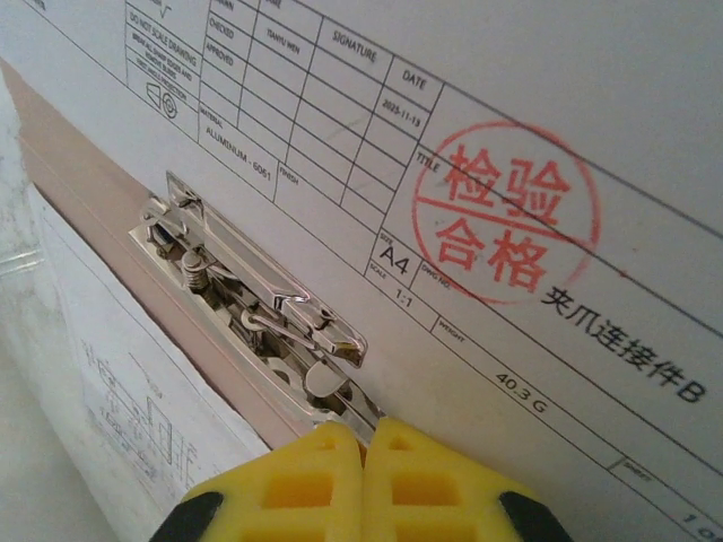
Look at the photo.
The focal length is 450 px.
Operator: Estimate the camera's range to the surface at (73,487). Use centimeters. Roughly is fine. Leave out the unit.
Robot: 66
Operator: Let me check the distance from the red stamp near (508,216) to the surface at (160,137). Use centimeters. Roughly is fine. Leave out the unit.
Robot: 9
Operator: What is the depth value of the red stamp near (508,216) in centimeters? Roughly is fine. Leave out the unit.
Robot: 6
